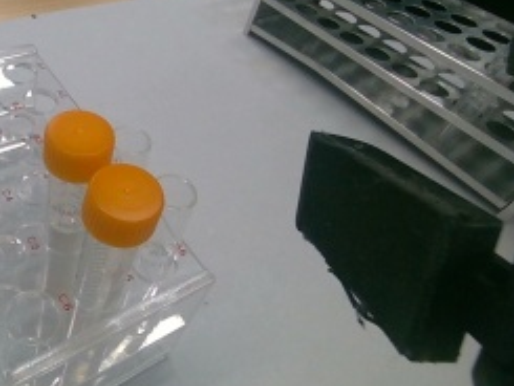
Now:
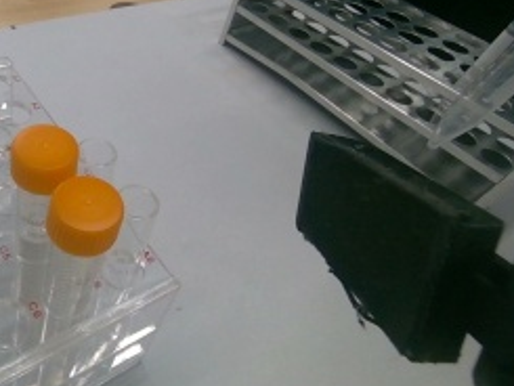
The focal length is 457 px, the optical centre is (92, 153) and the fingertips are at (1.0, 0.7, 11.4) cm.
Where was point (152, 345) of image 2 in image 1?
[180, 340]
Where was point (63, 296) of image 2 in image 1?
[95, 289]
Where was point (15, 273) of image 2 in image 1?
[42, 265]
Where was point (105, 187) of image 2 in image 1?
[144, 175]
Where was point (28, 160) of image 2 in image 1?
[62, 146]
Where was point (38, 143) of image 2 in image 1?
[73, 129]
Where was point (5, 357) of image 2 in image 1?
[32, 350]
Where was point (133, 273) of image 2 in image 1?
[165, 266]
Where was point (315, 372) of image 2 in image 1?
[347, 371]
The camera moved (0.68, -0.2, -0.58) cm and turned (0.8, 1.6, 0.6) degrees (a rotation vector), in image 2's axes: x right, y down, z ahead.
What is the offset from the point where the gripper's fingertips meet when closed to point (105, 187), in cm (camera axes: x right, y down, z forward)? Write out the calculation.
Same point in image 1: (144, 175)
Lens distortion: small
With the camera's turn undone = (144, 175) rotated by (-0.8, -1.6, -0.6) degrees = (131, 181)
Disparity in x = 131 − 105 = 26 px
Pixels from centre = 131 − 92 = 39 px
Depth = (focal length × move right − pixels from centre × move ahead) ÷ disparity = (457 × 0.68 − 39 × (-0.58)) ÷ 26 = (310.76 − (-22.62)) ÷ 26 = 333.38 ÷ 26 = 12.8 cm
Right of the camera = (x − centre x) × depth ÷ focal length = (105 − 92) × 12.8 ÷ 457 = 0.4 cm
Down from the camera = (y − centre y) × depth ÷ focal length = (187 − 153) × 12.8 ÷ 457 = 1.0 cm
From the fingertips = (right, down, depth) − fingertips = (0.4, 1.0, 12.8) − (1.0, 0.7, 11.4) = (-0.6, 0.3, 1.4) cm
Between the fingers? maybe
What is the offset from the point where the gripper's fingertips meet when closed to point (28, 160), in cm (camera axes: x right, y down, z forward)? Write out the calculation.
Same point in image 1: (62, 146)
Lens distortion: small
With the camera's turn undone = (62, 146) rotated by (-0.8, -1.6, -0.6) degrees = (49, 153)
Disparity in x = 49 − 28 = 21 px
Pixels from centre = 49 − 92 = -43 px
Depth = (focal length × move right − pixels from centre × move ahead) ÷ disparity = (457 × 0.68 − (-43) × (-0.58)) ÷ 21 = (310.76 − 24.94) ÷ 21 = 285.82 ÷ 21 = 13.6 cm
Right of the camera = (x − centre x) × depth ÷ focal length = (28 − 92) × 13.6 ÷ 457 = -1.9 cm
Down from the camera = (y − centre y) × depth ÷ focal length = (160 − 153) × 13.6 ÷ 457 = 0.2 cm
From the fingertips = (right, down, depth) − fingertips = (-1.9, 0.2, 13.6) − (1.0, 0.7, 11.4) = (-2.9, -0.5, 2.2) cm
Between the fingers? no
